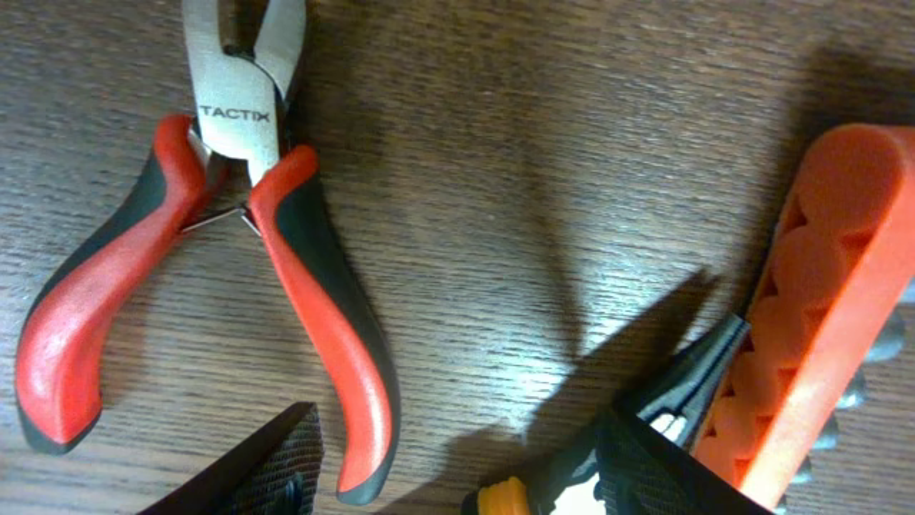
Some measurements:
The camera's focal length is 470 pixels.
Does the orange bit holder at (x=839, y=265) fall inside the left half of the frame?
no
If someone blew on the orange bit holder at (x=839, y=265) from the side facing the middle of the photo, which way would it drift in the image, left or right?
right
